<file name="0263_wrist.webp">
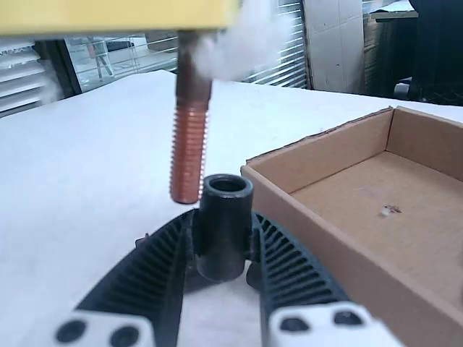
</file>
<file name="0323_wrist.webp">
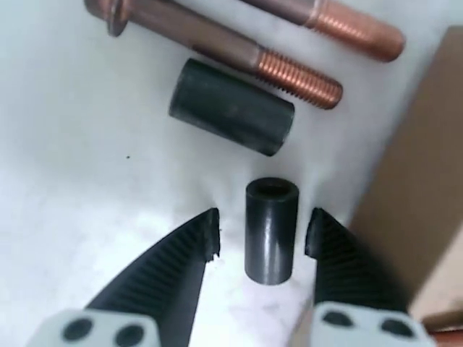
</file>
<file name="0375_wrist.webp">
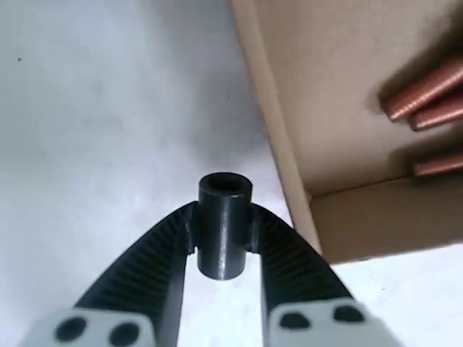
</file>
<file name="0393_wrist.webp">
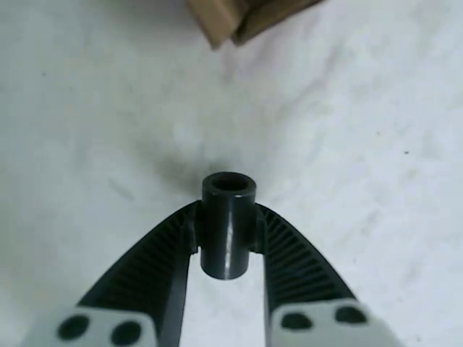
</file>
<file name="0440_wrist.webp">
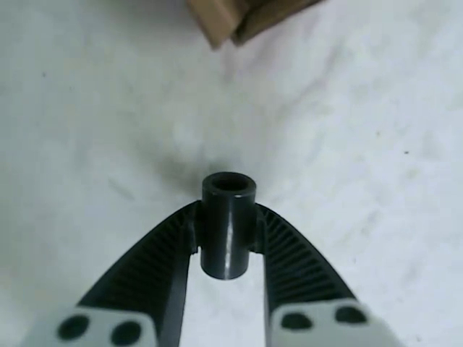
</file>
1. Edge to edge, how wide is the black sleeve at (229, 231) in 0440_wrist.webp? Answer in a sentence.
I'd say 21 mm.
